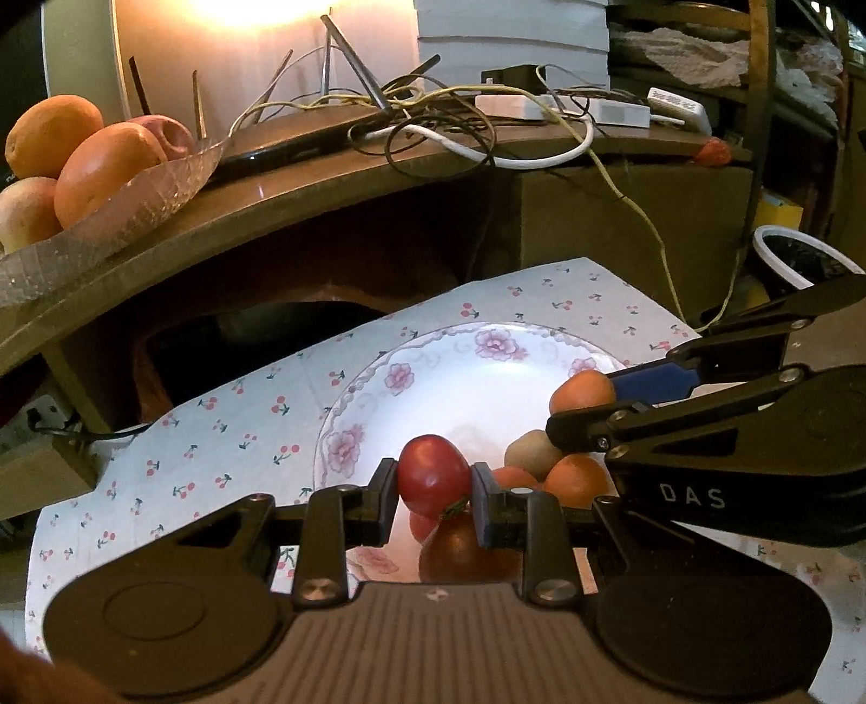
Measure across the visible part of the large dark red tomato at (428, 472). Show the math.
Real size ≈ 2.8 cm
Edge pixels: (407, 443), (452, 505)
Apparent size = sqrt((452 - 407)^2 + (505 - 443)^2) = 77 px
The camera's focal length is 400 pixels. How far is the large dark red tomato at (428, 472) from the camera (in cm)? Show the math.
Distance = focal length * real size / apparent size = 400 * 2.8 / 77 = 14.5 cm
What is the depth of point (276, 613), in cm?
5.1
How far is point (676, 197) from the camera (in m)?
0.368
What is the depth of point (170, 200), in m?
0.198
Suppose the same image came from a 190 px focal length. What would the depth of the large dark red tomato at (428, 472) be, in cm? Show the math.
Distance = focal length * real size / apparent size = 190 * 2.8 / 77 = 6.9 cm
